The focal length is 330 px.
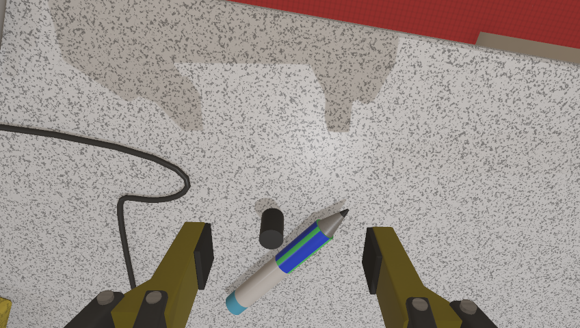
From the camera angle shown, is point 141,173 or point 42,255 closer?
point 141,173

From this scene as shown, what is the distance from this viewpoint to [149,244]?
0.813 feet

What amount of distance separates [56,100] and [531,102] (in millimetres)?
285

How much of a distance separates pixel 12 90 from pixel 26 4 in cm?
5.2

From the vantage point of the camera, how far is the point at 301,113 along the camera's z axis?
203mm

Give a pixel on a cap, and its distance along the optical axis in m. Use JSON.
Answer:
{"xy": [271, 229], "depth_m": 0.212}

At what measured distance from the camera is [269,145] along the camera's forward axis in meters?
0.213

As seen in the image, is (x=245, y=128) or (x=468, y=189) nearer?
(x=245, y=128)

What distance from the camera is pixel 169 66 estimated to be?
190 millimetres

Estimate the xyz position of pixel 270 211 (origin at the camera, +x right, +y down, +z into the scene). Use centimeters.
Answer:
(-1.3, 3.3, 23.0)

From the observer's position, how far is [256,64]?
0.624ft

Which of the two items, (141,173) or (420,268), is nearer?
(141,173)

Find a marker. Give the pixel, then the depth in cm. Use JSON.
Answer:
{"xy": [284, 262], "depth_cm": 23.6}

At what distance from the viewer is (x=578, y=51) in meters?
0.501

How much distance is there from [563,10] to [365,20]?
43.7cm

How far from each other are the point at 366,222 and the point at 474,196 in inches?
2.99

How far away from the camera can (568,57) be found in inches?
20.33

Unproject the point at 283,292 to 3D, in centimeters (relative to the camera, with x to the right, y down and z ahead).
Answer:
(-0.5, 10.4, 27.1)

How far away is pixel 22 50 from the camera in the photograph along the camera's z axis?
0.186m
